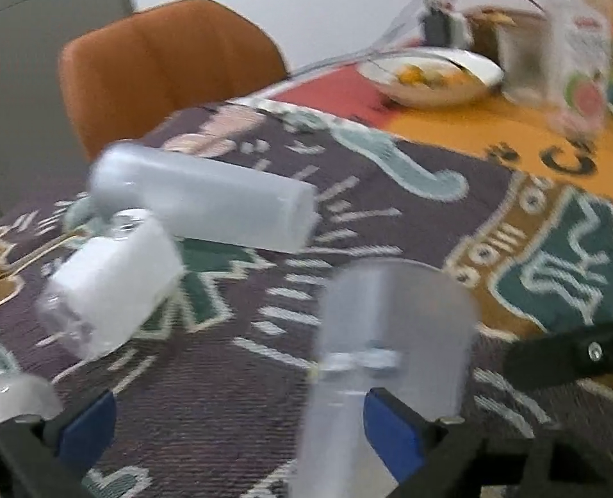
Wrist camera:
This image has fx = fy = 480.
Question: Can you tell how far point (476, 378) is from the camera? Give it in inches.
Answer: 9.9

Question: How much distance separates the camera from point (385, 245)? Give it in inches.
Answer: 14.0

Question: Which one is more distant from the lens: point (601, 58) or point (309, 197)?
Answer: point (601, 58)

Question: From where this photo was taken, how far away is point (38, 176)? Give it in inches.
Answer: 60.4

Question: Tell me the distance from the viewpoint to point (440, 481). Give it in inches.
Answer: 2.9

Question: Between point (385, 245) and point (476, 378), how far is it? Give it in inches.
Answer: 5.2

Question: need distance point (601, 58) to point (482, 86)
Give it in inches.
Answer: 6.8

